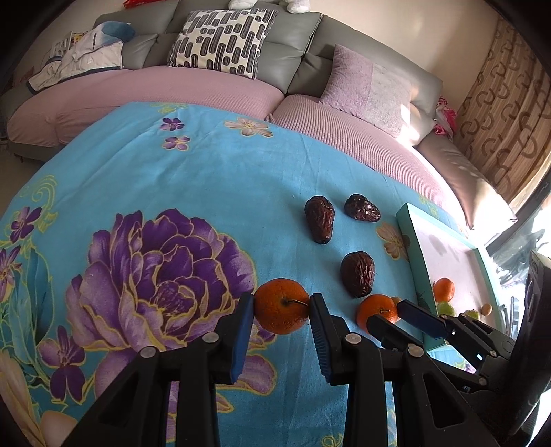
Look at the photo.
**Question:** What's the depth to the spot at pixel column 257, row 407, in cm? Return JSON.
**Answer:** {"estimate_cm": 11.2}

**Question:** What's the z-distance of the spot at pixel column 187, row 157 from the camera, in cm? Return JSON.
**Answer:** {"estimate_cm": 23.6}

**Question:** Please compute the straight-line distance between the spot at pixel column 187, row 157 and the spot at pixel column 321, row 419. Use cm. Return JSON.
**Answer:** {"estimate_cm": 30.8}

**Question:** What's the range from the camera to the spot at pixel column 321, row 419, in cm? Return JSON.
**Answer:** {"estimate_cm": 11.5}

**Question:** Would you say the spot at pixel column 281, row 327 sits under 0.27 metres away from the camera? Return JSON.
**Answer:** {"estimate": true}

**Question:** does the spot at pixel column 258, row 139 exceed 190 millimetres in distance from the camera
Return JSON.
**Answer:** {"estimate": true}

